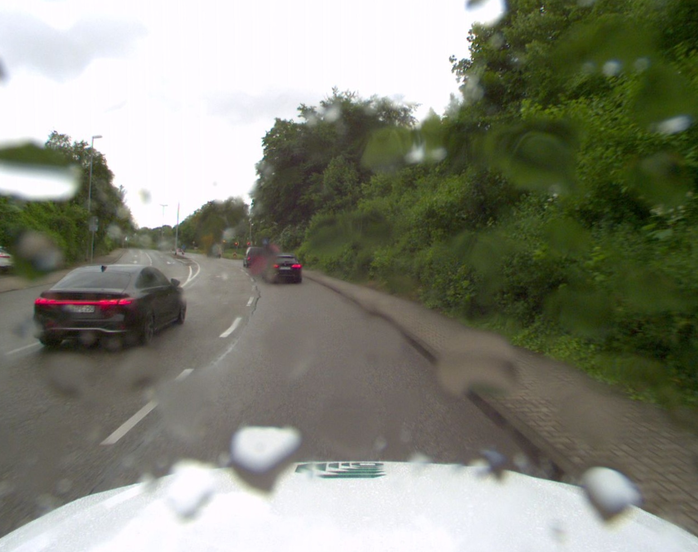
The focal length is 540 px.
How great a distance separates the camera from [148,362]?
799cm

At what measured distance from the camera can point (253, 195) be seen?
203 feet

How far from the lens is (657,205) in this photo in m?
6.57

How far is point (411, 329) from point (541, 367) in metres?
3.73

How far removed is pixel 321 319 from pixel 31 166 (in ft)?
140

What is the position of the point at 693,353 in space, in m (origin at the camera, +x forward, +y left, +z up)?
(5.21, -3.22, -0.71)

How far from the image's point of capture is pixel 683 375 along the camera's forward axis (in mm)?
5543

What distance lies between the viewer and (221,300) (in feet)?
59.7

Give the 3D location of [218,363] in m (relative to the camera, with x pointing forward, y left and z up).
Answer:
(7.86, 1.91, -1.25)

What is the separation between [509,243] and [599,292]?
3151 millimetres

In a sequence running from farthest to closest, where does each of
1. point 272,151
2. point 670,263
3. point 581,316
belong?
point 272,151
point 581,316
point 670,263

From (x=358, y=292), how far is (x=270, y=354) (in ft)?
38.5

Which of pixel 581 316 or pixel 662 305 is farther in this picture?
pixel 581 316

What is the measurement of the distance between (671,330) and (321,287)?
18.6m

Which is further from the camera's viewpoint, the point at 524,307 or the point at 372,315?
the point at 372,315

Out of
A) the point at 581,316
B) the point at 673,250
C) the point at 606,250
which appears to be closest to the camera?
the point at 673,250

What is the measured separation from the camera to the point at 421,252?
1707 cm

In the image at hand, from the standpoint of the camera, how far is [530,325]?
9032 millimetres

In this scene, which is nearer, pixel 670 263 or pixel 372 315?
pixel 670 263

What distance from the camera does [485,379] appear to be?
6.31m

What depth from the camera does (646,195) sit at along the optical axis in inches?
297

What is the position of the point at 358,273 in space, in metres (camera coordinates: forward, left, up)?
(26.46, -0.45, 0.15)

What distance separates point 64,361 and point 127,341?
901 mm
